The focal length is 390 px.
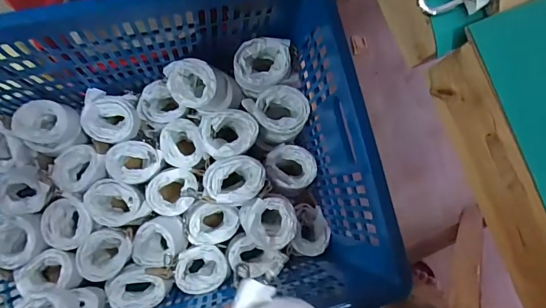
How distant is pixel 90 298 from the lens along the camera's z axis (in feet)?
2.49

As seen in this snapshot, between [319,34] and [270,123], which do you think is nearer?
[319,34]

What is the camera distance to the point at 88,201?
0.77 metres

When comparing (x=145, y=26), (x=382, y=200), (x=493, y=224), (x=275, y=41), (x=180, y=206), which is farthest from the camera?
(x=180, y=206)

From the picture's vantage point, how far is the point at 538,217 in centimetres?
23.7

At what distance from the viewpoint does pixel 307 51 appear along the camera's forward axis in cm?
69.4

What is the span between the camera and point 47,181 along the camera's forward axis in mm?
769

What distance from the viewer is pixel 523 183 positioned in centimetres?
24.0

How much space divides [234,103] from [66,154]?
34.7cm

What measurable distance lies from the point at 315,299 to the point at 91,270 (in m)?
0.46

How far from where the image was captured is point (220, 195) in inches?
27.86

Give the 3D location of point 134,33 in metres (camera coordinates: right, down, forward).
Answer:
(-0.214, -0.186, 0.608)

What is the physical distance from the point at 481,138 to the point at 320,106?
447mm

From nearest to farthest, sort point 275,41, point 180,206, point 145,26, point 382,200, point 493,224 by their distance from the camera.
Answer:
1. point 493,224
2. point 382,200
3. point 145,26
4. point 275,41
5. point 180,206

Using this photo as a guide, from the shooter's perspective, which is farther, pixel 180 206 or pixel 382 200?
pixel 180 206

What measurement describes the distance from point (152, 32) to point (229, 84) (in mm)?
188

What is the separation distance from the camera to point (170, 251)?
0.78 metres

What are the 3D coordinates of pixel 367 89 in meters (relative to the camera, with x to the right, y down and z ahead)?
(0.235, -0.160, 0.977)

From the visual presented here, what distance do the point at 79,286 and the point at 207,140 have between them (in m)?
0.39

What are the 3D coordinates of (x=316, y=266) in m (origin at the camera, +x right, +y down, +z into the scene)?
(0.084, 0.219, 0.767)

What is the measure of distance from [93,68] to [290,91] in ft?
1.16

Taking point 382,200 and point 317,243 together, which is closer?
point 382,200

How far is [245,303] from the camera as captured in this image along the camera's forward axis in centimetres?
31.0
